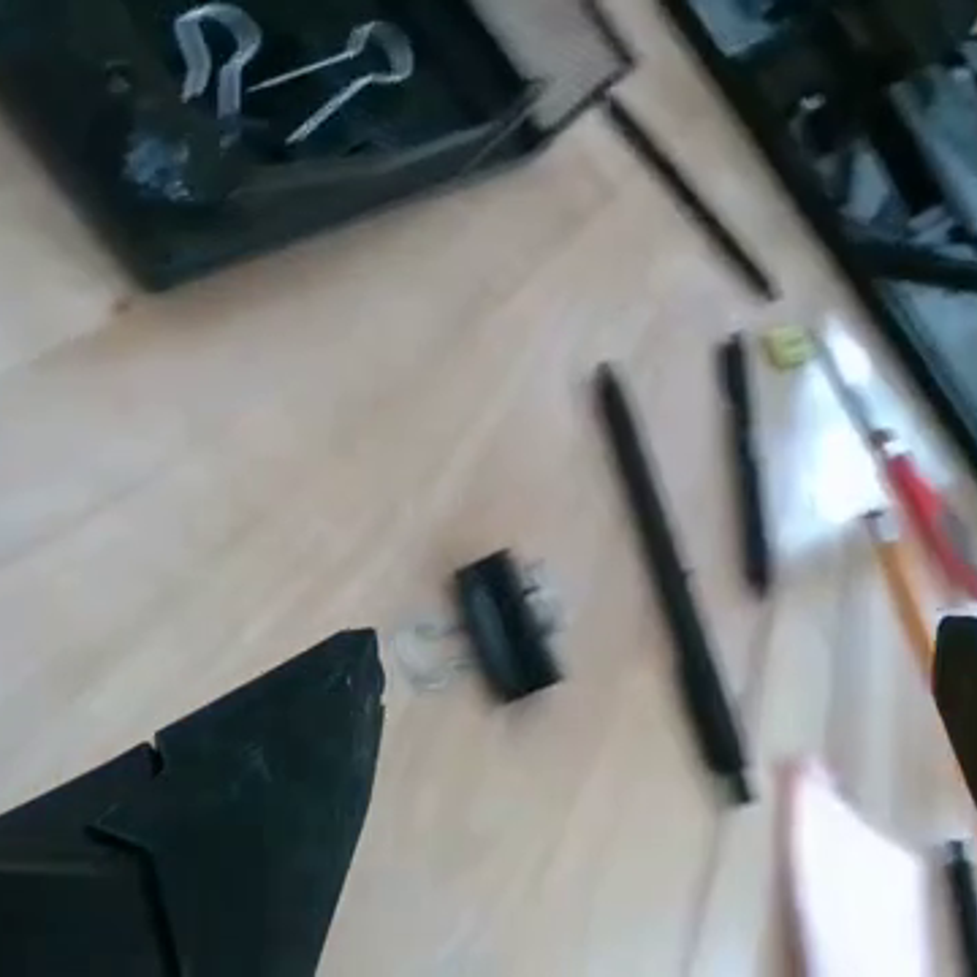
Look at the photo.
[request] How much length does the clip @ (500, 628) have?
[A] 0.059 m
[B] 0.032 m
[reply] B
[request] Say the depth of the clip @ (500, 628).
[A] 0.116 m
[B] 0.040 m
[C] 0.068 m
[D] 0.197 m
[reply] D
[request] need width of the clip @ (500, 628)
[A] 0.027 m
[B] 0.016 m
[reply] B
